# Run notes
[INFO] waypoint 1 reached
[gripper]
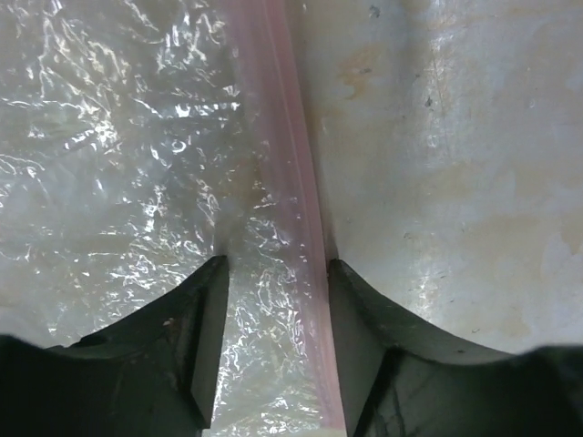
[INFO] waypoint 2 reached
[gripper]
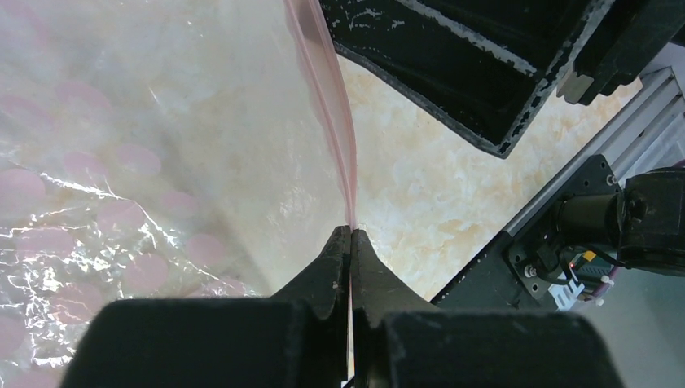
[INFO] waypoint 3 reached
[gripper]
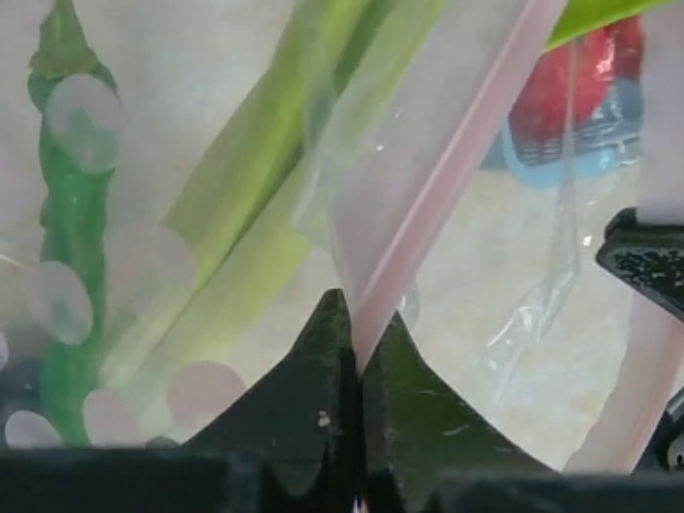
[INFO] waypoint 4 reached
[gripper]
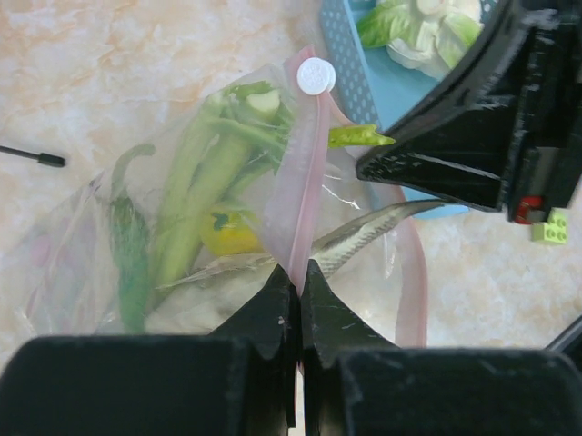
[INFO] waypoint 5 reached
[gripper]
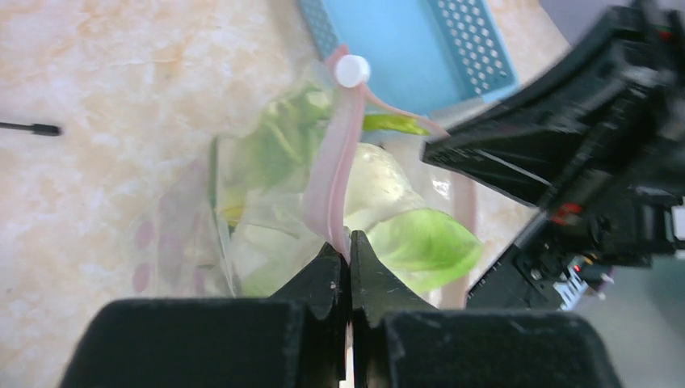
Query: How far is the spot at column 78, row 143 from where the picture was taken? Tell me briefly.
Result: Looks like 36.2 centimetres.
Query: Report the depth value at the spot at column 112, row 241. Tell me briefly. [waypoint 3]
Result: Estimated at 34.1 centimetres.
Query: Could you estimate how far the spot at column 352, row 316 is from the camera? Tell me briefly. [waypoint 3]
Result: Depth: 12.3 centimetres.
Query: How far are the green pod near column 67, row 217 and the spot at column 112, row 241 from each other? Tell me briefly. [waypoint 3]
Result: Best guess: 2.1 centimetres.
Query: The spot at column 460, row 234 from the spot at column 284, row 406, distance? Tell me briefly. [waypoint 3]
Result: 34.8 centimetres or so.
